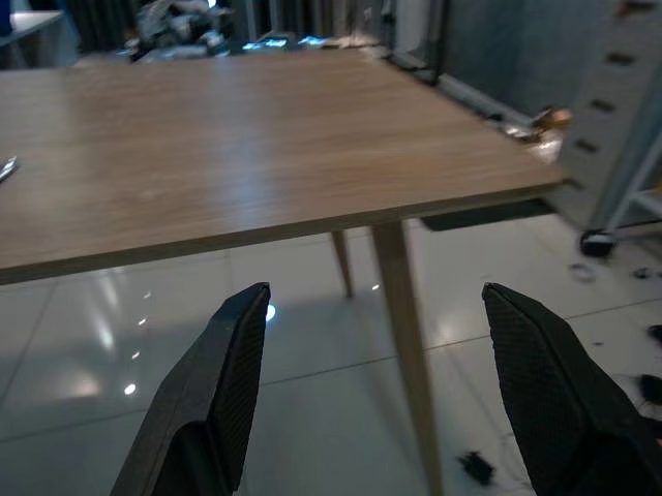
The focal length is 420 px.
| sensor-to-pixel 384,154 distance | 41.0 cm |
| pixel 412,379 distance from lens | 61.1 cm |
| distance from camera to pixel 415,167 | 38.5 cm |
| estimated 3D distance, pixel 405,208 to pixel 479,176 | 8.7 cm |
| farther item, pixel 229,334 vs pixel 479,176 | pixel 479,176 |
